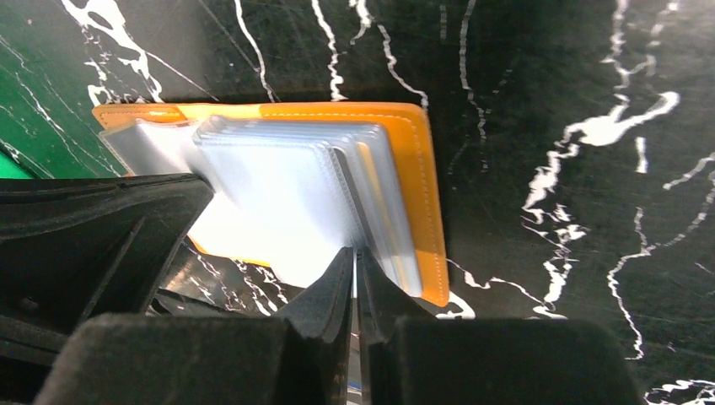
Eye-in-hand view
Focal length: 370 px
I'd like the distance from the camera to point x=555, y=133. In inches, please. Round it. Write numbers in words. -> four inches
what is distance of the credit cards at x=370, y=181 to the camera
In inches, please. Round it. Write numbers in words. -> five inches
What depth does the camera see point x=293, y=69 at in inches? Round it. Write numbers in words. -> four inches
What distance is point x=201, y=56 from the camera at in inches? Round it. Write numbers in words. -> five inches
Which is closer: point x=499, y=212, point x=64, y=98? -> point x=499, y=212
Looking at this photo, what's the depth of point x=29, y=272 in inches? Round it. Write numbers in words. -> five inches
